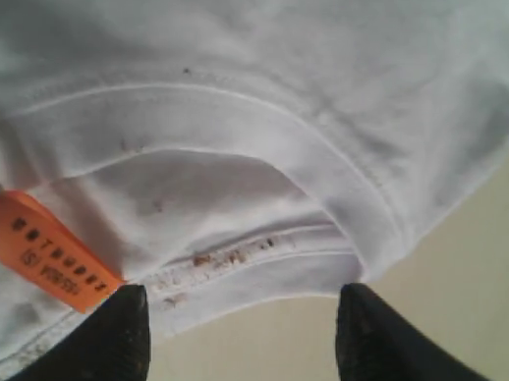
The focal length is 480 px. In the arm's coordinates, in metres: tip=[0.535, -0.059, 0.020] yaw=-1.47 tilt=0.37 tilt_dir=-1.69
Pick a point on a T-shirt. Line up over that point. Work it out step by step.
T-shirt: at (253, 136)
Going straight down, the gripper lands at: (208, 253)
Gap right in the image ~ 0.014 m
Gap up in the image ~ 0.035 m
Image right, in the arm's axes = (cos(yaw), sin(yaw)) = (cos(-1.47), sin(-1.47)) = (0.101, -0.995)
Image up, in the arm's axes = (-sin(yaw), cos(yaw)) = (0.995, 0.101)
Move = gap right * image right + gap up * image up = 0.014 * (0.101, -0.995) + 0.035 * (0.995, 0.101) = (0.036, -0.010) m
Goal = tip + move = (0.535, -0.059) + (0.036, -0.010) = (0.571, -0.069) m
Distance to move = sqrt(0.036**2 + (-0.010)**2) = 0.037 m
Lined up before moving (within 0.02 m)? 0.037 >= 0.02, so no
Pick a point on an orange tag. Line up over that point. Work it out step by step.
Orange tag: at (12, 226)
Going straight down, the gripper lands at: (208, 253)
Gap right in the image ~ -0.049 m
Gap up in the image ~ 0.028 m
Image right, in the arm's axes = (cos(yaw), sin(yaw)) = (cos(-1.47), sin(-1.47)) = (0.101, -0.995)
Image up, in the arm's axes = (-sin(yaw), cos(yaw)) = (0.995, 0.101)
Move = gap right * image right + gap up * image up = -0.049 * (0.101, -0.995) + 0.028 * (0.995, 0.101) = (0.023, 0.052) m
Goal = tip + move = (0.535, -0.059) + (0.023, 0.052) = (0.558, -0.007) m
Distance to move = sqrt(0.023**2 + 0.052**2) = 0.057 m
Lined up before moving (within 0.02 m)? 0.057 >= 0.02, so no
